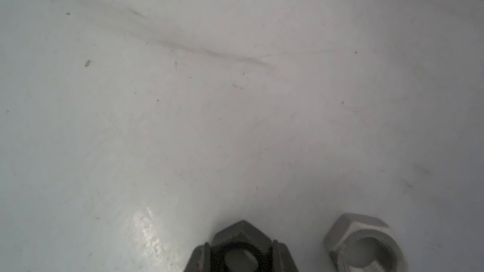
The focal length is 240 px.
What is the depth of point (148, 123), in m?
0.103
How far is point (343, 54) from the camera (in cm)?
9.8
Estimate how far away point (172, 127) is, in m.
0.102
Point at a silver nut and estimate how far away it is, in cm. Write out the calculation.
Position in the image: (366, 254)
Edges: (336, 269), (396, 241)
Size in the image = sqrt((396 - 336)^2 + (269 - 241)^2) = 66 px
Physical size ≈ 2.4 cm
Depth = focal length * physical size / size in the image = 240 * 2.4 / 66 = 8.7 cm
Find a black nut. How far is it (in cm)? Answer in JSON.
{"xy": [241, 247], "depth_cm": 9.0}
